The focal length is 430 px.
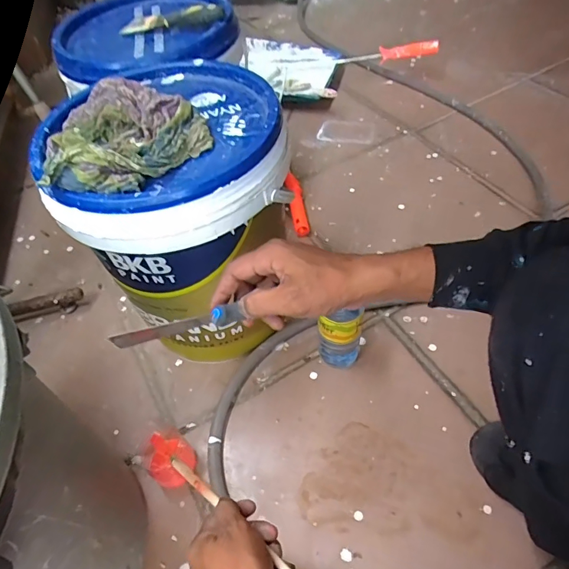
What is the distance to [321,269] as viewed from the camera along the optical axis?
363mm

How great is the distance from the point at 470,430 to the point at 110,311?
651 mm

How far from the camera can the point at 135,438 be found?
66.7 centimetres

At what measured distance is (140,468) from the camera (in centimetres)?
62.6

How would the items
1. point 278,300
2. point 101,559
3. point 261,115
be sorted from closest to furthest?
point 278,300
point 101,559
point 261,115

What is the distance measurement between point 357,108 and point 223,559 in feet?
3.588

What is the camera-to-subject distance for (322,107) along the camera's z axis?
1154 mm

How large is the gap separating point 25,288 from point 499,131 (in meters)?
1.108

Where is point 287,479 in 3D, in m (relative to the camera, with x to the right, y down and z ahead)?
(0.004, 0.277, 0.609)

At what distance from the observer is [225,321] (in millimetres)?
400

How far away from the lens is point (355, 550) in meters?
0.553

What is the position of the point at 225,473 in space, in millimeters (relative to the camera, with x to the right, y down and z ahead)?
(-86, 276, 627)

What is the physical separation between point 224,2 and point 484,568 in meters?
0.937

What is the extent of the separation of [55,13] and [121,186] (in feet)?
5.850

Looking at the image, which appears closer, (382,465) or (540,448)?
(540,448)

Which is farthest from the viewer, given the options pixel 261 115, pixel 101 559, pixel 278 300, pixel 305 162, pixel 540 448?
pixel 305 162

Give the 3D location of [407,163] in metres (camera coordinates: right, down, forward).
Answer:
(0.284, -0.280, 0.990)

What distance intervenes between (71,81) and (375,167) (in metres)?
0.628

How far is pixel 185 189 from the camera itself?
442 millimetres

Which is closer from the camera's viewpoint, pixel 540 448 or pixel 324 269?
pixel 540 448

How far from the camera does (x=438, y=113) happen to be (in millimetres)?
1076

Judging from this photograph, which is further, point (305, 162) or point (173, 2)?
point (305, 162)

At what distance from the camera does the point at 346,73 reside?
124.4 cm
